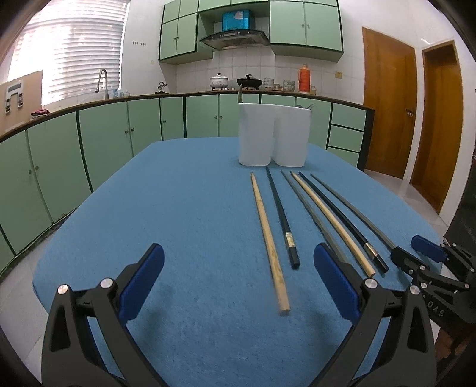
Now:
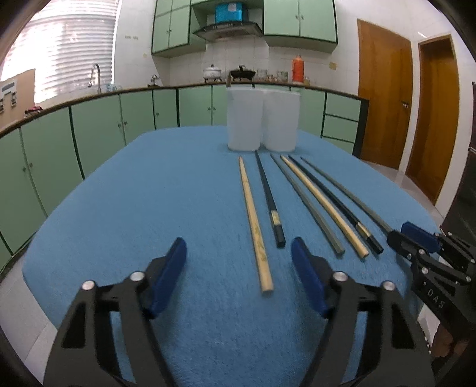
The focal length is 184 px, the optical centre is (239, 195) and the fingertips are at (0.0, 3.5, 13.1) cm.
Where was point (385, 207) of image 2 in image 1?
[391, 225]
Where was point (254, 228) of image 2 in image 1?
[271, 250]
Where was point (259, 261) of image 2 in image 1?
[277, 283]
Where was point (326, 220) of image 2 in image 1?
[336, 241]
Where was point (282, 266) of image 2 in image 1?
[298, 287]
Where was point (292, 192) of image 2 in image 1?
[304, 212]
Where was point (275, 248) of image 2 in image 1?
[291, 270]
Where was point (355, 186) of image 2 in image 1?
[363, 204]
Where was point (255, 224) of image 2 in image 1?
[271, 247]
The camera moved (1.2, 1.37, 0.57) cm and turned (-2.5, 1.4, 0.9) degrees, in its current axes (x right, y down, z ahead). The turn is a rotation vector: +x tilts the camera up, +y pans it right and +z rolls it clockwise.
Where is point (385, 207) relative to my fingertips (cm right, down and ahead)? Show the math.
Same point in image 1: (391, 225)
Lens distortion: too large to triangulate
Depth ≈ 18.7 cm
Right of the camera ≈ 19.5 cm
Down from the camera ≈ 1.6 cm
From the fingertips = (right, down, depth) − fingertips = (19.5, 1.6, 18.7) − (0.0, 3.5, 13.1) = (19.5, -1.9, 5.6) cm
If I closed now, would that point be between the fingertips? no
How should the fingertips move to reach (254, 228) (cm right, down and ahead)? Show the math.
Same point in image 1: (271, 250)
Lens distortion: small
With the camera's turn undone = (271, 250) rotated by (2.5, -1.4, -0.9) degrees = (267, 241)
Disparity in x = 267 − 254 = 13 px
Pixels from centre = 267 − 239 = 28 px
Depth = (focal length × move right − pixels from centre × move ahead) ÷ disparity = (184 × 1.2 − 28 × 0.57) ÷ 13 = (220.8 − 15.96) ÷ 13 = 204.84 ÷ 13 = 15.8 cm
Right of the camera = (x − centre x) × depth ÷ focal length = (254 − 239) × 15.8 ÷ 184 = 1.3 cm
Down from the camera = (y − centre y) × depth ÷ focal length = (228 − 195) × 15.8 ÷ 184 = 2.8 cm
From the fingertips = (right, down, depth) − fingertips = (1.3, 2.8, 15.8) − (0.0, 3.5, 13.1) = (1.3, -0.7, 2.7) cm
If I closed now, would that point be between the fingertips? no
